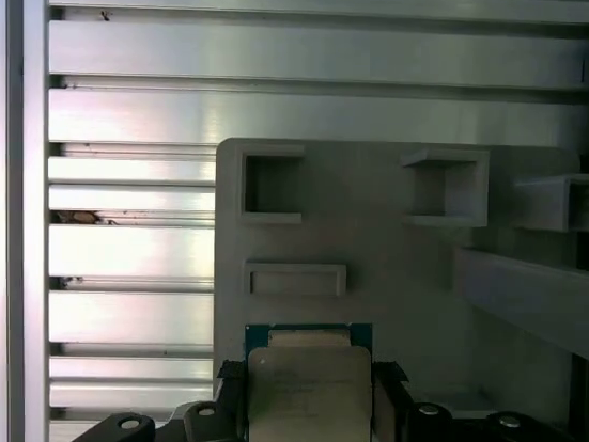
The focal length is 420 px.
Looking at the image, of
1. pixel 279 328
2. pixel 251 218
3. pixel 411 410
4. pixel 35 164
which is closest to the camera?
pixel 411 410

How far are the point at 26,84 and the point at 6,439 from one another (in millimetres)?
212

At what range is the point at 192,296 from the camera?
0.824ft

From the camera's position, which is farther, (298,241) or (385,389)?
(298,241)

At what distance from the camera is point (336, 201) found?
0.247m

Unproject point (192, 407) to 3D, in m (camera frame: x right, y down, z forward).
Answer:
(-0.027, 0.049, 0.110)

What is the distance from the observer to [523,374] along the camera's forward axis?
26.0 cm

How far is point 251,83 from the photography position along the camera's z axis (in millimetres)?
248

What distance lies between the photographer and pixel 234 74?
0.247 meters

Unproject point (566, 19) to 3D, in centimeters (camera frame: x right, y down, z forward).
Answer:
(16.4, -12.2, 25.5)

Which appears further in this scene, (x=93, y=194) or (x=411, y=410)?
(x=93, y=194)

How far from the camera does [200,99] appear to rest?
0.808 ft

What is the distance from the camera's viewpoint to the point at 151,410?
0.255 meters

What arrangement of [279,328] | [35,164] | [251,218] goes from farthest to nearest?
[35,164]
[251,218]
[279,328]

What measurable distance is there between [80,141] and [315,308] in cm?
17.0

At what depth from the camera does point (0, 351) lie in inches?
9.68

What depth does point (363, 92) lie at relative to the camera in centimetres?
25.2

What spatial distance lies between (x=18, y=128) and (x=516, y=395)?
0.340 metres

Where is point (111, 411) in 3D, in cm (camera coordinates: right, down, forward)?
(-11.2, 11.6, 25.4)

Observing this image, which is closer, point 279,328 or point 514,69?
point 279,328

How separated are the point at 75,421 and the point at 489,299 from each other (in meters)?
0.249

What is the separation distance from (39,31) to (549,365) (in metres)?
0.366

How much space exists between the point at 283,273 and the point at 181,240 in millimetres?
65
